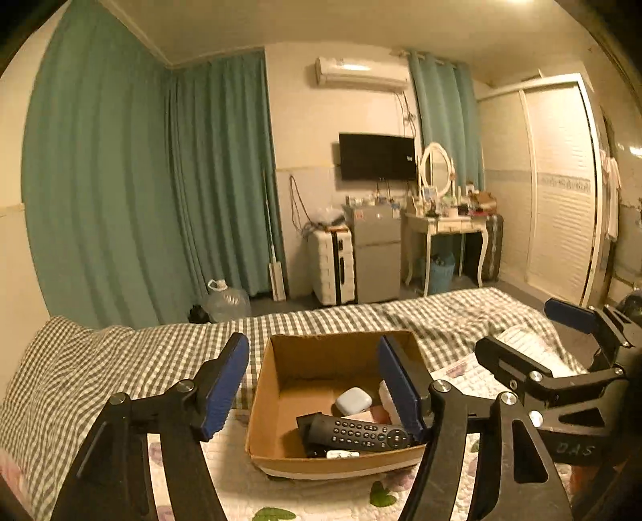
Compare point 222,286 with point 415,191: which one is closer to the camera? Use a full sentence.
=> From the camera's viewpoint, the closer of point 222,286 and point 415,191 is point 222,286.
How far does point 324,117 lie from the point of view of this shot? Use a full sentence.
=> From where the picture was taken, point 324,117 is about 1.86 metres away.
Quick one: depth of point 254,182? Use a full sentence.
=> Along the camera's viewing axis, point 254,182 is 2.01 metres out.
Next, the distance between point 415,191 and point 324,117. Use a full sentence.
=> Point 324,117 lies at a distance from point 415,191 of about 1.08 metres.
Camera-to-point 219,267 range? Use a full sentence.
=> The camera is separated from point 219,267 by 2.19 metres.
Quick one: depth of point 392,188? Use a full sentence.
=> The z-distance from the camera to point 392,188 is 2.09 metres.
How far away does point 377,299 sit from the point where this was shot? Use a full sentence.
=> The depth of point 377,299 is 2.00 metres.
